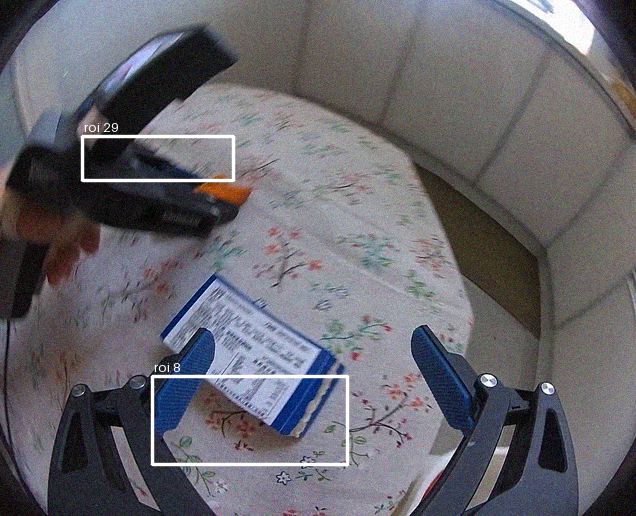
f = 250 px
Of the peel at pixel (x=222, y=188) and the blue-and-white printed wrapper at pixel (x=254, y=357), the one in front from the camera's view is the blue-and-white printed wrapper.
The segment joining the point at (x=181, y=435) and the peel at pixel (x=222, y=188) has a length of 0.203 m.
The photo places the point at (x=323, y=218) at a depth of 0.217 m.
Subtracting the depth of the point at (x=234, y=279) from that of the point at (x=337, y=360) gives -0.029 m.
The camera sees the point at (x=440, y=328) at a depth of 0.179 m.
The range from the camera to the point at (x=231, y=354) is 0.126 m.
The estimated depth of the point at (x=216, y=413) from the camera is 0.119 m.
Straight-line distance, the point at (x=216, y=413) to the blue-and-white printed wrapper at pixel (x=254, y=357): 0.046 m.
